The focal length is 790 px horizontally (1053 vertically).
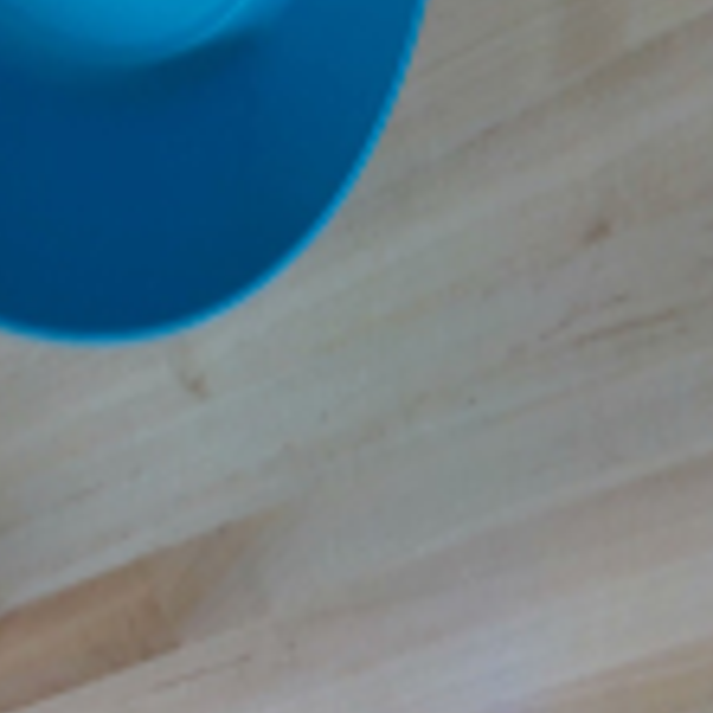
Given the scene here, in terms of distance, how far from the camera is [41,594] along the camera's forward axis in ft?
0.818

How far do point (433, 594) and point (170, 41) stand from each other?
15.6 centimetres

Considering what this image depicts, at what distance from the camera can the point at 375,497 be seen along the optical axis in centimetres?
24.3

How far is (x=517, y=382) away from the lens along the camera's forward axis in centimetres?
22.7

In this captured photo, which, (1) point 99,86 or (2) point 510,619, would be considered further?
(2) point 510,619

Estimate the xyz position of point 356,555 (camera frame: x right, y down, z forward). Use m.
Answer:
(0.000, 0.048, 0.254)

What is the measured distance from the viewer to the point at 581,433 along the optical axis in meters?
0.238

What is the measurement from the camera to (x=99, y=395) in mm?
216

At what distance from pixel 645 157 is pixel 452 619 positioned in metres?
0.133

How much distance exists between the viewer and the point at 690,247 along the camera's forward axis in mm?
210

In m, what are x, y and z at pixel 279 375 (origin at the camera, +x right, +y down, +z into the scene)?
(-0.021, 0.004, 0.219)

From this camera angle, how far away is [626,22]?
18.1 cm

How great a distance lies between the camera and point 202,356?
21.4 centimetres

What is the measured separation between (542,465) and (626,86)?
0.091m

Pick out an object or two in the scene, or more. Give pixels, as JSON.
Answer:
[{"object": "blue bowl", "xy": [163, 112]}]

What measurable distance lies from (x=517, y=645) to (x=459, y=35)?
6.61 inches
